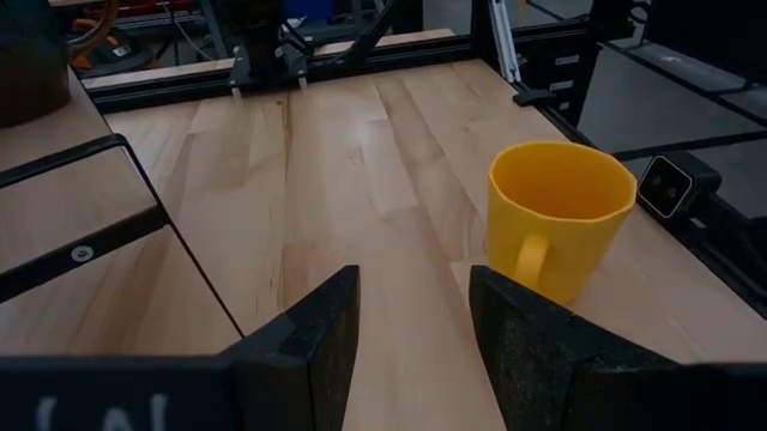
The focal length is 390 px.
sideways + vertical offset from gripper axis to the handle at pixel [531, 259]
right: 7.1 cm, down: 4.0 cm
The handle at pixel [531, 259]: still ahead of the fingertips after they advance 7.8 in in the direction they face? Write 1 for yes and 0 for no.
0
